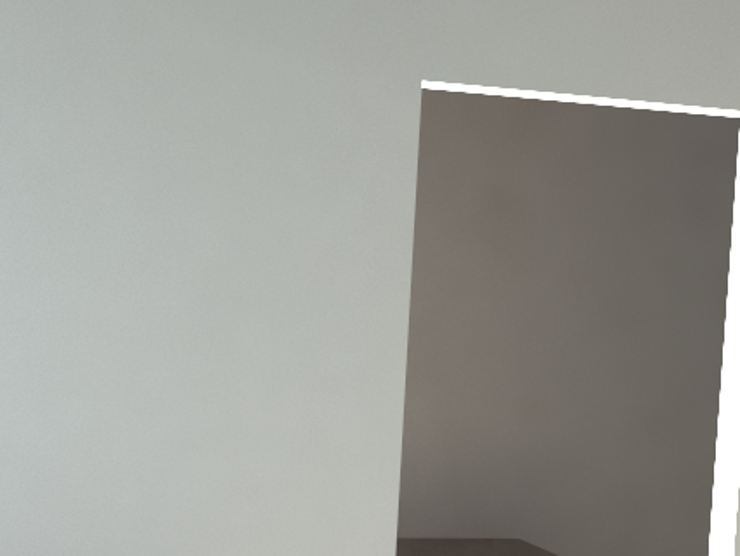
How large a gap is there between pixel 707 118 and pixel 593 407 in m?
1.12

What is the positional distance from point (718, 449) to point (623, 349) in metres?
1.60

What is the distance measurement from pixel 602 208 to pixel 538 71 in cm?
191

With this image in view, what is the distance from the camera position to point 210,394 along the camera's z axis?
3.44 metres

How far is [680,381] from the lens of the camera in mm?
5616

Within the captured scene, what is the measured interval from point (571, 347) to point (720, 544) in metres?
1.64

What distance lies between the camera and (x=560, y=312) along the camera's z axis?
5.47m

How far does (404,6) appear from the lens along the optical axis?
3573mm

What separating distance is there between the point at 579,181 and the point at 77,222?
8.36 ft

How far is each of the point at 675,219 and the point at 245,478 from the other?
8.61ft

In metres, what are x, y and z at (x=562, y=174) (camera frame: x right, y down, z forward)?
(0.68, -0.36, 5.47)

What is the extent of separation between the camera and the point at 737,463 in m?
3.87

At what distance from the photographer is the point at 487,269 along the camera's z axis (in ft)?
17.7

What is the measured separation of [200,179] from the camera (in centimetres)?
343

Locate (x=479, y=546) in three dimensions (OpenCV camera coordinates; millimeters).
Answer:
(374, 917, 5199)

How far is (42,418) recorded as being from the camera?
131 inches

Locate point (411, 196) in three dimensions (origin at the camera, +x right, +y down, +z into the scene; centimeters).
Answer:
(10, -19, 358)

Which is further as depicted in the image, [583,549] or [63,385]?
[583,549]

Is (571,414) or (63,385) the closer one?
(63,385)

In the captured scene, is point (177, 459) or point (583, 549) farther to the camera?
point (583, 549)

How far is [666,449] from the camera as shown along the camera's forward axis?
5.60 meters
